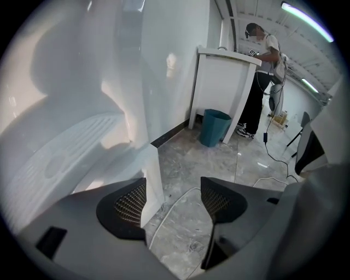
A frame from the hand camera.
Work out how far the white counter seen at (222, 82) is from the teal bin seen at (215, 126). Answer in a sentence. It comes to 15.2 inches.
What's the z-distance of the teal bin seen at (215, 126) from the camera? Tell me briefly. Roughly 22.7 inches.
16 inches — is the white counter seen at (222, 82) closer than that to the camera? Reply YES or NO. NO
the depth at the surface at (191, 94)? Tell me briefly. 29.3 inches.
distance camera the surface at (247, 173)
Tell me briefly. 19.9 inches from the camera.
